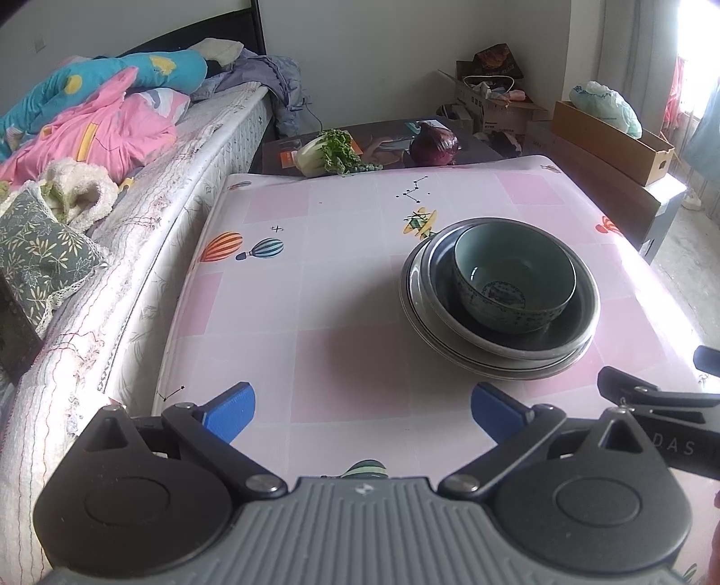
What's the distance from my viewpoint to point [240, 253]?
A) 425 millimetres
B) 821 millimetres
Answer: A
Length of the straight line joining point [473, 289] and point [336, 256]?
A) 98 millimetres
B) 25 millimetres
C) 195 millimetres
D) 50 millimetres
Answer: C
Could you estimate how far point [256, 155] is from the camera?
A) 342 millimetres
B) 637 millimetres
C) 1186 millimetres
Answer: C
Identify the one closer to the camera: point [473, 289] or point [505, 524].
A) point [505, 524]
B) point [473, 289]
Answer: A
